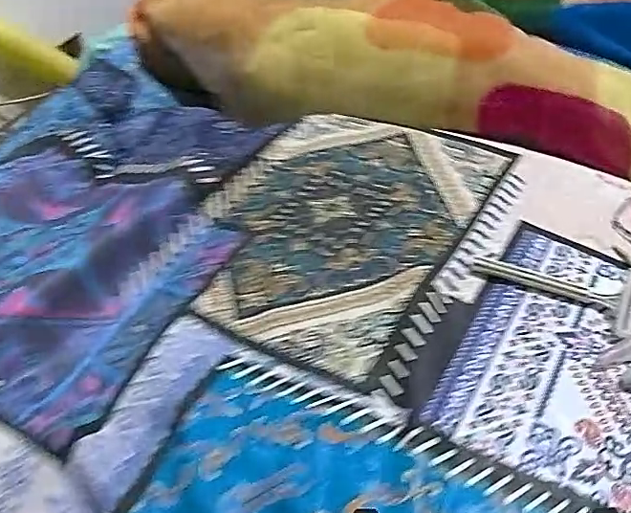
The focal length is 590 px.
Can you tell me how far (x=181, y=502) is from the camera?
0.261m

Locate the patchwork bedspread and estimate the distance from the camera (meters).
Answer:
(314, 450), 0.272 meters

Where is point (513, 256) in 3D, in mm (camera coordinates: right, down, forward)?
(123, -1, 352)

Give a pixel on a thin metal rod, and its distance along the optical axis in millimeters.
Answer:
(542, 281), 334 millimeters

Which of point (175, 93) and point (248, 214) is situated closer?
point (248, 214)

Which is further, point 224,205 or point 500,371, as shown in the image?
point 224,205

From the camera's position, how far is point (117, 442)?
0.928 feet

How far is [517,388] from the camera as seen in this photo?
28.4 centimetres

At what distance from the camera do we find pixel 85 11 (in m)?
1.221

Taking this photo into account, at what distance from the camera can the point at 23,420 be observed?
0.279 meters

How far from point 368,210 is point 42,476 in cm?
26.2

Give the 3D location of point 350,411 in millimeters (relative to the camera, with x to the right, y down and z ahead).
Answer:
(16, 76, 286)

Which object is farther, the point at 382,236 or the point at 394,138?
the point at 394,138

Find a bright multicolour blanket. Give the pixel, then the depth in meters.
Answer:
(582, 57), 0.473 meters

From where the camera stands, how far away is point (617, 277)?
33.5 centimetres

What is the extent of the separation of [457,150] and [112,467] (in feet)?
1.078

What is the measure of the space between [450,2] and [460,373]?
42.0 centimetres

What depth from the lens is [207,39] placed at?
0.596m

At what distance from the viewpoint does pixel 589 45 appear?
50.8 centimetres

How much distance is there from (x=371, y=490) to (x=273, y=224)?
199mm
